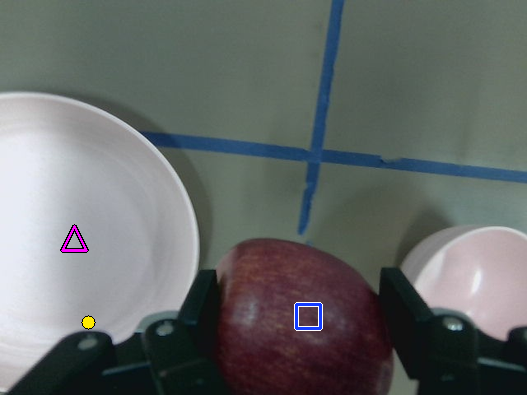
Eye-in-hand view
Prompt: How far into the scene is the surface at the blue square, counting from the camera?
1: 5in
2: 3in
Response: 1

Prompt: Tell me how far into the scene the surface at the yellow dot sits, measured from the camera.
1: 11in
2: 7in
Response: 1

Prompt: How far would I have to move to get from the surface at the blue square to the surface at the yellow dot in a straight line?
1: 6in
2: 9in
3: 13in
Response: 2

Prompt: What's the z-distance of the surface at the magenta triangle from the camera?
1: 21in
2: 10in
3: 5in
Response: 2

